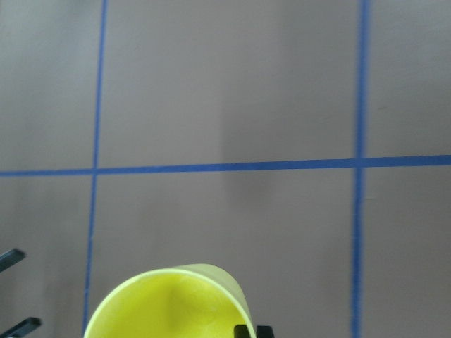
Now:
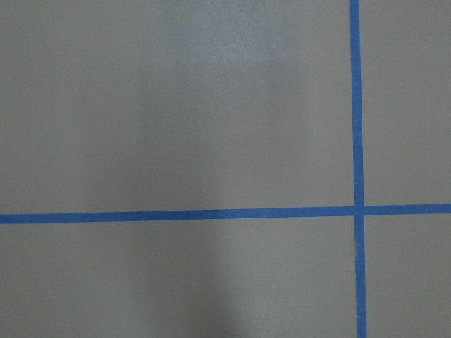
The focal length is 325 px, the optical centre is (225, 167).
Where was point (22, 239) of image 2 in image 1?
[332, 181]
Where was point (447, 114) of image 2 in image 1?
out of view
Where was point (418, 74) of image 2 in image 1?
out of view
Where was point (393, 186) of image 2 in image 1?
out of view
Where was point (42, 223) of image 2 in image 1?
[350, 165]
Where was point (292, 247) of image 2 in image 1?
out of view
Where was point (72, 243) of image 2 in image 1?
[384, 183]
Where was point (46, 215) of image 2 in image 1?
[354, 158]
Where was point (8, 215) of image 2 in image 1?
[317, 161]
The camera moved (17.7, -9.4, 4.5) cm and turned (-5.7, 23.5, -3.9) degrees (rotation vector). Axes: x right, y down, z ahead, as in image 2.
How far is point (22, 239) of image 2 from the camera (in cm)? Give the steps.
Match in image 1: (332, 181)
Lens distortion: small
Without the rotation = (332, 181) rotated by (5.7, -23.5, 3.9) degrees = (195, 151)
Parallax in x = 195 - 22 = 173 px
Pixels from centre = 195 - 225 = -30 px
Depth = (focal length · move right - pixels from centre · move ahead) / parallax = (325 · 17.7 - (-30) · 4.5) / 173 = (5752.5 - (-135)) / 173 = 5887.5 / 173 = 34.0 cm
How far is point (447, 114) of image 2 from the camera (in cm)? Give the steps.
Match in image 1: out of view, so can't triangulate
Estimated depth ≈ 33.9 cm
